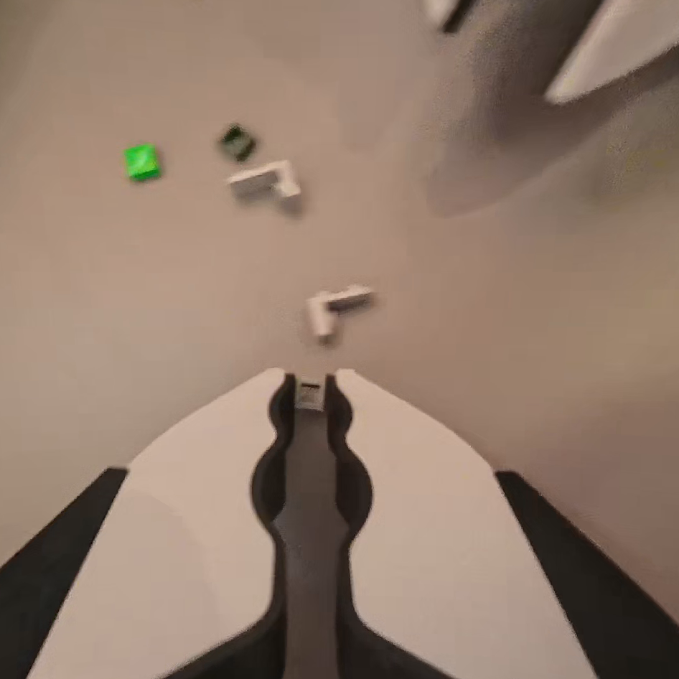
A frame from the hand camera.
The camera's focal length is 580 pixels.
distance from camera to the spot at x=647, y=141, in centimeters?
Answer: Around 16.2 cm.
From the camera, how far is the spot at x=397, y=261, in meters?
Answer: Its depth is about 0.156 m.
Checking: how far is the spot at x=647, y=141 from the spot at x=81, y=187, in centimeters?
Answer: Approximately 15.0 cm.
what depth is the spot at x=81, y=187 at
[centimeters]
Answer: About 16.3 cm.
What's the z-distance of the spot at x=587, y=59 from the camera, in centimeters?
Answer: Approximately 11.9 cm.
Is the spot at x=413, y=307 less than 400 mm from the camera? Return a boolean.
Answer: true
